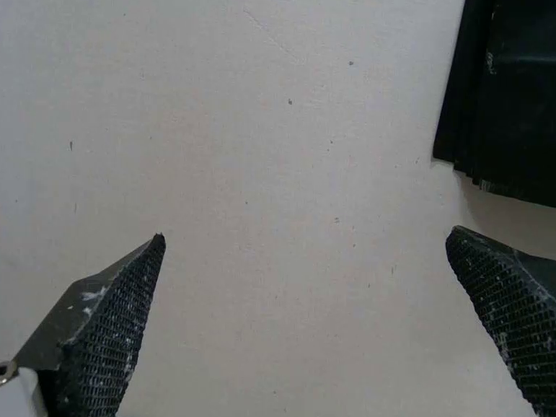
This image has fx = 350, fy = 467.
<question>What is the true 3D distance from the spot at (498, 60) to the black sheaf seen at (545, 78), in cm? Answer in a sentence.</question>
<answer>The direct distance between the spot at (498, 60) and the black sheaf seen at (545, 78) works out to 4.2 cm.</answer>
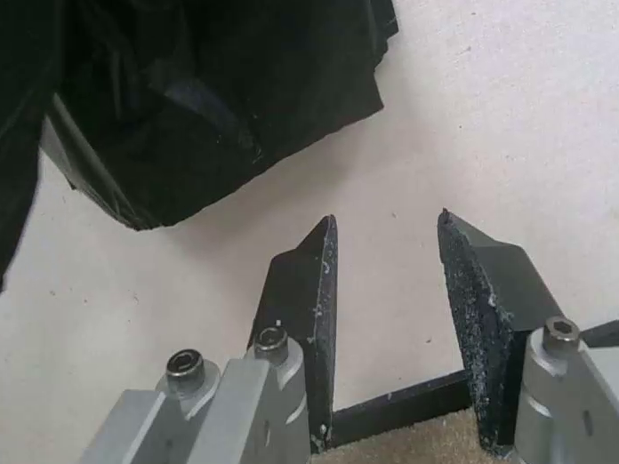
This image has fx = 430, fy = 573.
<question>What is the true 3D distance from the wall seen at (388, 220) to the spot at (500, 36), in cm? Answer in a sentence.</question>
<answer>The direct distance between the wall seen at (388, 220) and the spot at (500, 36) works out to 15.7 cm.</answer>
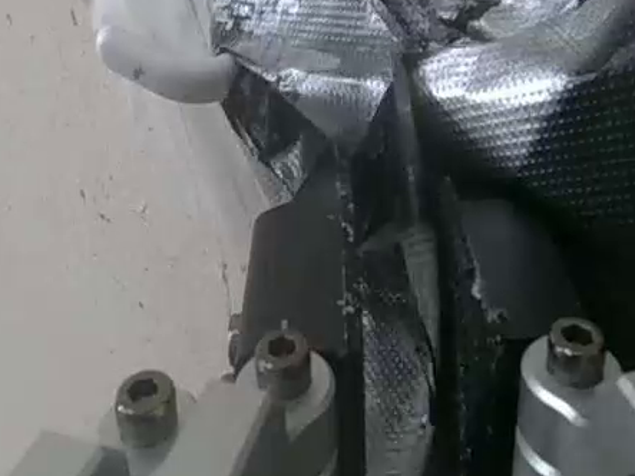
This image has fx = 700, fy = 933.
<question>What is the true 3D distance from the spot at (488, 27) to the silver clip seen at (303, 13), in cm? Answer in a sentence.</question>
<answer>The direct distance between the spot at (488, 27) and the silver clip seen at (303, 13) works out to 3.1 cm.</answer>
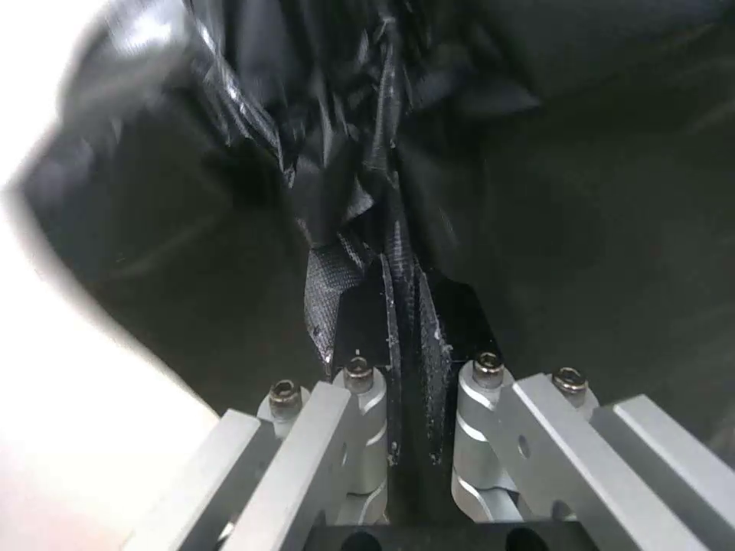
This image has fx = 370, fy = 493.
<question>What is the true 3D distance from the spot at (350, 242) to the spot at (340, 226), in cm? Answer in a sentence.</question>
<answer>The direct distance between the spot at (350, 242) and the spot at (340, 226) works out to 0.6 cm.</answer>
